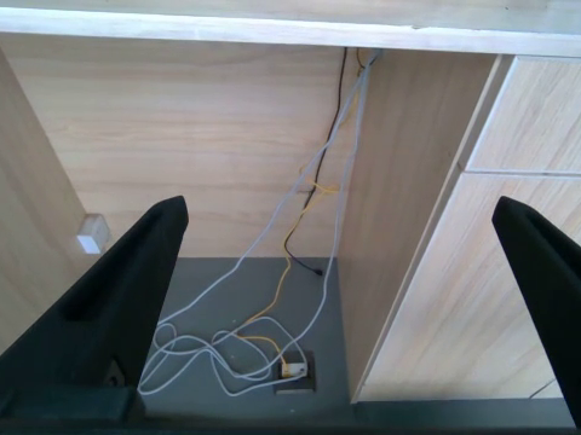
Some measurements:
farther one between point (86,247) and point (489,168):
point (86,247)
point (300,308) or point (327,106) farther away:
point (300,308)
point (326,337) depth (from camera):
121 centimetres
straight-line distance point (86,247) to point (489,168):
114 centimetres
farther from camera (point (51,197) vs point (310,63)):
point (51,197)
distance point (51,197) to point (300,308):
74 centimetres
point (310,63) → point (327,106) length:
11 centimetres
